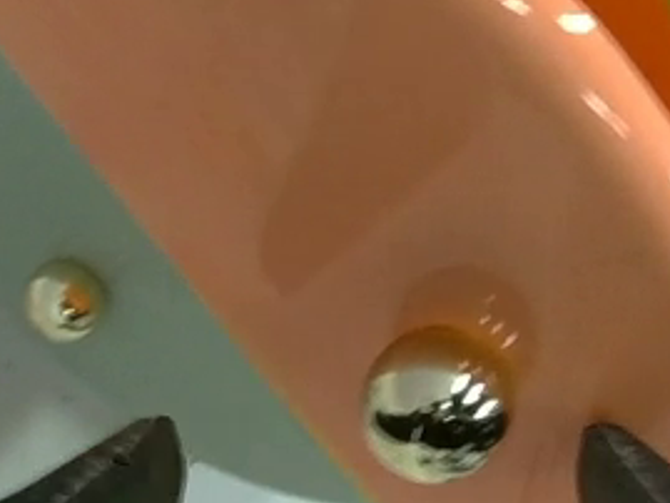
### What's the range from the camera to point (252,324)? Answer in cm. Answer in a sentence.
The camera is separated from point (252,324) by 16.0 cm.

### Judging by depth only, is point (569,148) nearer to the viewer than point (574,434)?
yes

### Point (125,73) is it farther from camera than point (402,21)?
yes

